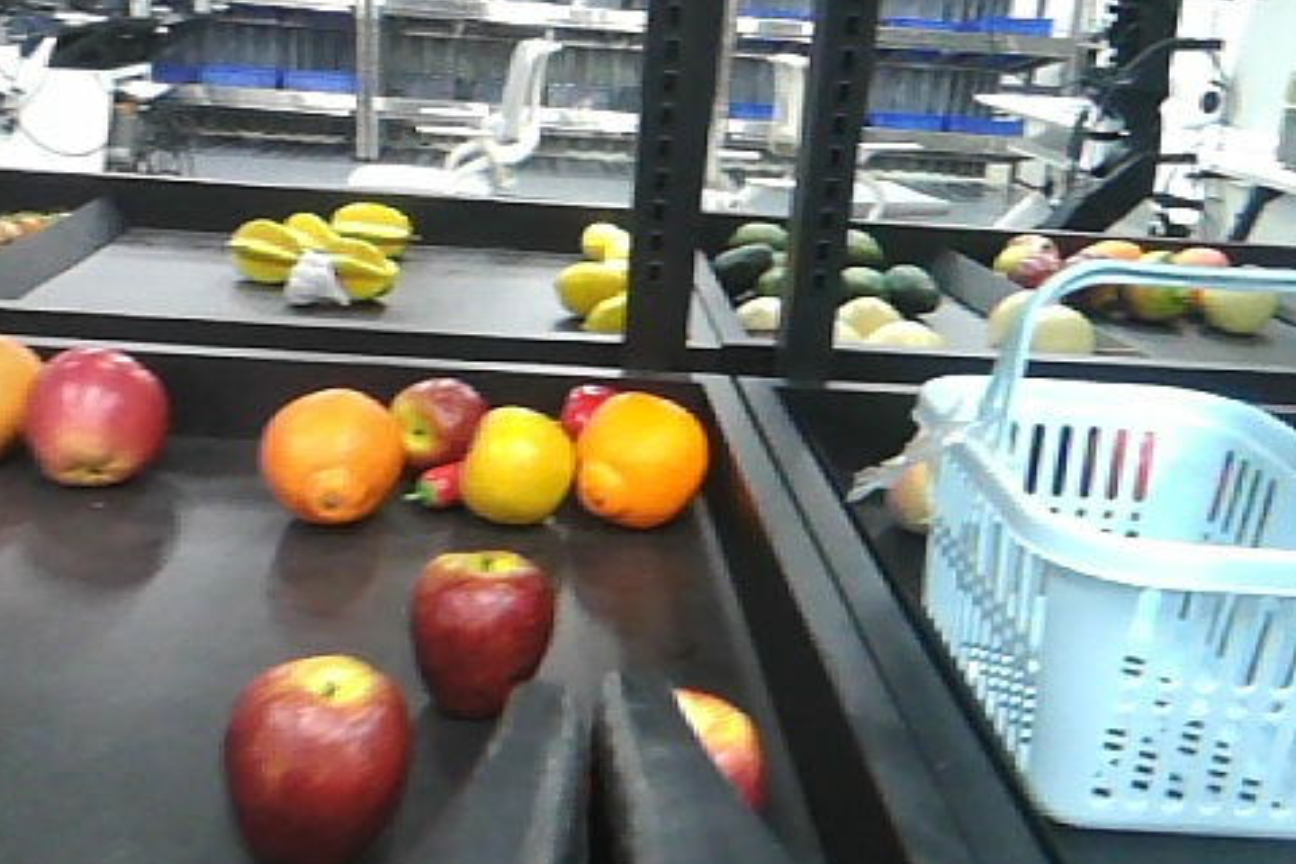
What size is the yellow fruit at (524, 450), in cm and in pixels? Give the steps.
Physical span ~ 8.0 cm
Edges: (501, 521), (538, 411)
Span in the image = sqrt((538 - 501)**2 + (521 - 411)**2) = 116 px
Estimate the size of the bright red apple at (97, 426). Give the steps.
Physical span ~ 9.5 cm
Edges: (97, 349), (97, 484)
Span in the image = 484 - 349 = 135 px
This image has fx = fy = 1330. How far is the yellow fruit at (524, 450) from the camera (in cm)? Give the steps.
Distance = focal length * physical span / span in the image = 1330 * 8.0 / 116 = 91.7 cm
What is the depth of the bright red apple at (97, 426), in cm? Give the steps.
Distance = focal length * physical span / span in the image = 1330 * 9.5 / 135 = 93.6 cm
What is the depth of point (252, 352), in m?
1.057
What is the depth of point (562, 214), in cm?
181.0
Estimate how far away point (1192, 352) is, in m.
1.521
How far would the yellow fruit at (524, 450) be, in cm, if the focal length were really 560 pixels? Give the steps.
Distance = focal length * physical span / span in the image = 560 * 8.0 / 116 = 38.6 cm
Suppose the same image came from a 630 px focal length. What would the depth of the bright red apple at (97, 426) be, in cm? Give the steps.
Distance = focal length * physical span / span in the image = 630 * 9.5 / 135 = 44.3 cm
